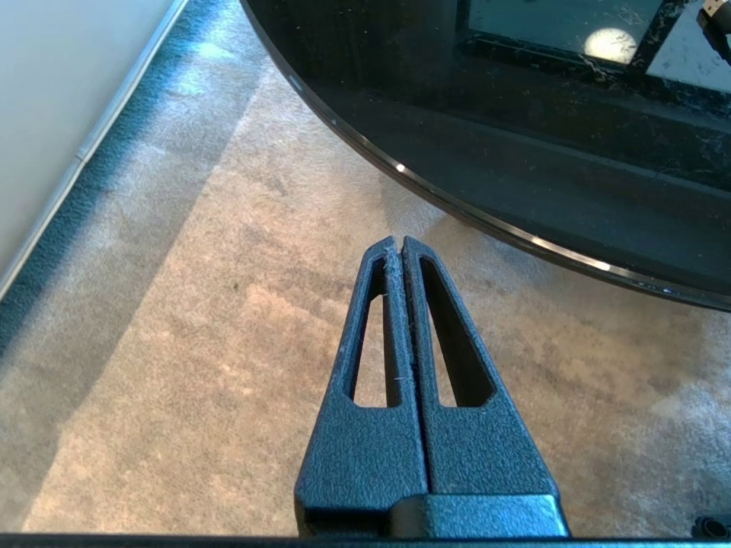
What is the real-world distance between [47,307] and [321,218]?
1.564 ft

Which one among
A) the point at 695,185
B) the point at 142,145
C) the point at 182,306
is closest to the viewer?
the point at 695,185

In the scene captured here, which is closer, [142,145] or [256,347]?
[256,347]

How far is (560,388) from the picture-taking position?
2.232 feet

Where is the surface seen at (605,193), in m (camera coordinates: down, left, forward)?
(-0.047, -0.141, 0.286)

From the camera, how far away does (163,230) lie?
2.683 feet

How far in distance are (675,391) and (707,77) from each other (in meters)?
0.50

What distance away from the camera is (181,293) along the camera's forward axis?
77.3 centimetres

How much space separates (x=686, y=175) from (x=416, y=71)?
180 mm

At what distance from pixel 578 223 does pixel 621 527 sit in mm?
508

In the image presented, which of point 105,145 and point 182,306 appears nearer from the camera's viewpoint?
point 182,306

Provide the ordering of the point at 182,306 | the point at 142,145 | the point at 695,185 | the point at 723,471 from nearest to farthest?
the point at 695,185
the point at 723,471
the point at 182,306
the point at 142,145

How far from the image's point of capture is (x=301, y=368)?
71.1 cm

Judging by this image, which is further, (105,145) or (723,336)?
(105,145)

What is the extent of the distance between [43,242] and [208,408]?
0.44 metres

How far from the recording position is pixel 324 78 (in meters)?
0.34

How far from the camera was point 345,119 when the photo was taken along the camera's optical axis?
1.074 feet

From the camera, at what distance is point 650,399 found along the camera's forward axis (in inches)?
25.99

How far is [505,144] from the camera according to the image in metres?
0.31

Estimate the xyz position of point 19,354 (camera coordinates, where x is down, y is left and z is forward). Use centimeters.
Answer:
(13.0, 56.2, 76.4)

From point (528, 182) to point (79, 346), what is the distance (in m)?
0.74

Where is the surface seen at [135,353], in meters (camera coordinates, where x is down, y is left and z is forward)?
(0.123, 0.358, 0.740)

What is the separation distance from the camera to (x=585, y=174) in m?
0.29
